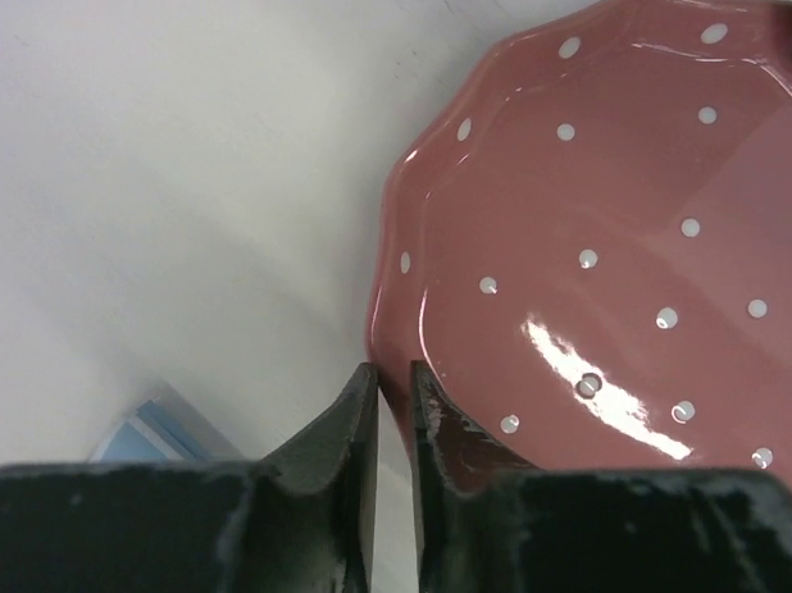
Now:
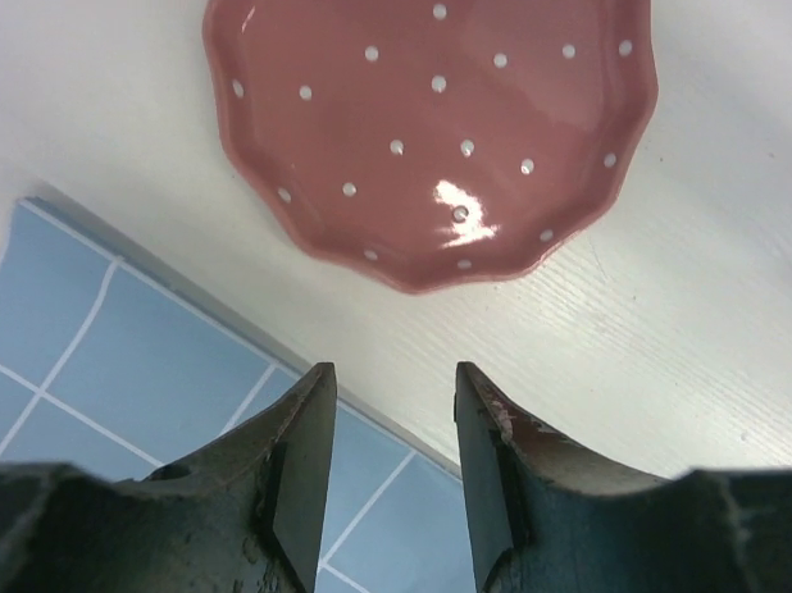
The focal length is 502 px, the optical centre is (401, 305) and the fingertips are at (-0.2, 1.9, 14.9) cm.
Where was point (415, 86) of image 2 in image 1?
[636, 314]
